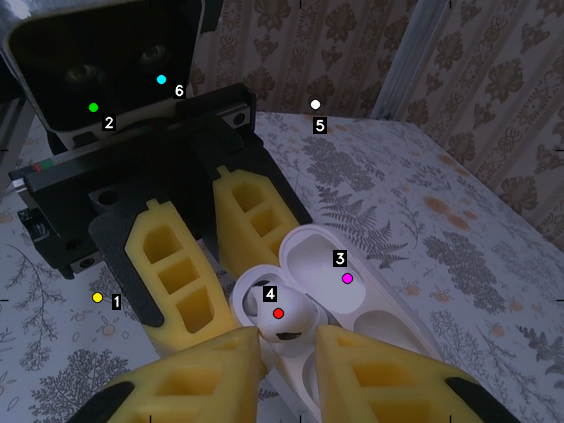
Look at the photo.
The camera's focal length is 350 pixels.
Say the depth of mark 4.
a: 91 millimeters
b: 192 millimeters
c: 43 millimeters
a: 91 millimeters
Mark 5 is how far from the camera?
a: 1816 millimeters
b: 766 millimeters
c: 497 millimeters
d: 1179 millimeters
b: 766 millimeters
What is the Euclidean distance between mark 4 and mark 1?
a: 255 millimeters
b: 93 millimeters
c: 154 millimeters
a: 255 millimeters
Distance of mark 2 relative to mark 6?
20 millimeters.
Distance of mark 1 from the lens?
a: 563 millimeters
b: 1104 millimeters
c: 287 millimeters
c: 287 millimeters
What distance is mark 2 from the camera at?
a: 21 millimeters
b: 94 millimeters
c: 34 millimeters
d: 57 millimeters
b: 94 millimeters
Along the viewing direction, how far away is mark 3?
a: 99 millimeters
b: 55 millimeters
a: 99 millimeters
